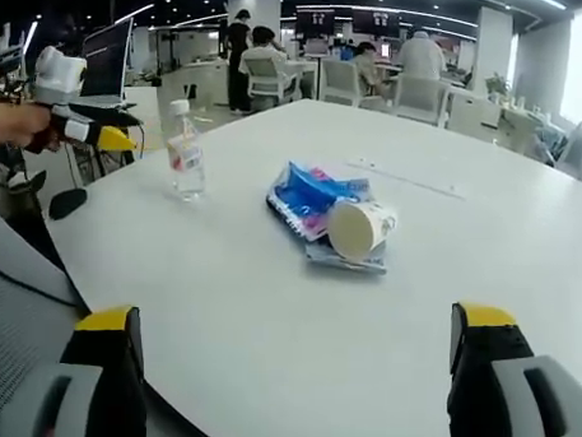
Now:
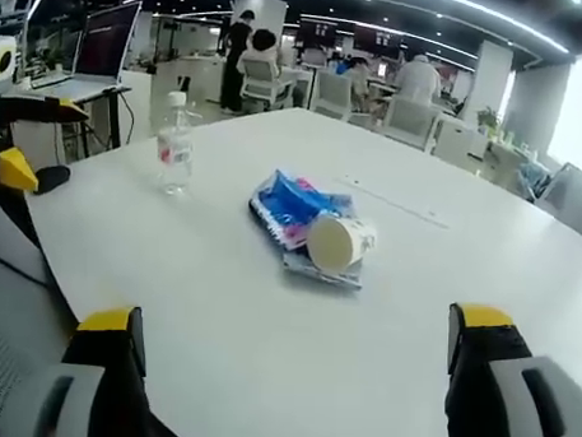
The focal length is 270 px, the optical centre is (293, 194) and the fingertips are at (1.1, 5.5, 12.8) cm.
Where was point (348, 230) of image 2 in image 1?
[367, 214]
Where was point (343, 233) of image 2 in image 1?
[362, 218]
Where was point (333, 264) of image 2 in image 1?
[355, 250]
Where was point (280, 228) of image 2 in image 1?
[299, 221]
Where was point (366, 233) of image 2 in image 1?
[385, 216]
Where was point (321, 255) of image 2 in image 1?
[342, 243]
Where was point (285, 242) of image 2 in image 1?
[306, 234]
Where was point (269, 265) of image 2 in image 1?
[291, 259]
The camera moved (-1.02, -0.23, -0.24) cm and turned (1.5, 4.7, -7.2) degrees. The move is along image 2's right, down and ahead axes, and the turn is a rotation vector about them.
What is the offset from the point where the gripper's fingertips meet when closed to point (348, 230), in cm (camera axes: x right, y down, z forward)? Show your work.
In image 1: (367, 214)
Lens distortion: small
With the camera's turn undone = (367, 214) rotated by (-1.5, -4.7, 7.2) degrees = (340, 228)
Disparity in x = 340 - 348 = -8 px, too small to triangulate
Depth by eye ~ 31.1 cm
Right of the camera ~ 6.4 cm
Down from the camera ~ 4.3 cm
From the fingertips = (right, down, depth) - fingertips = (6.4, 4.3, 31.1) - (1.1, 5.5, 12.8) = (5.3, -1.2, 18.3) cm
Between the fingers? no
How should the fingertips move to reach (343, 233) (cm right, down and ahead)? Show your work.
In image 1: (362, 218)
Lens distortion: small
With the camera's turn undone = (362, 218) rotated by (-1.5, -4.7, 7.2) degrees = (335, 232)
Disparity in x = 335 - 343 = -8 px, too small to triangulate
Depth by eye ~ 31.5 cm
Right of the camera ~ 5.9 cm
Down from the camera ~ 4.7 cm
From the fingertips = (right, down, depth) - fingertips = (5.9, 4.7, 31.5) - (1.1, 5.5, 12.8) = (4.8, -0.8, 18.7) cm
Between the fingers? no
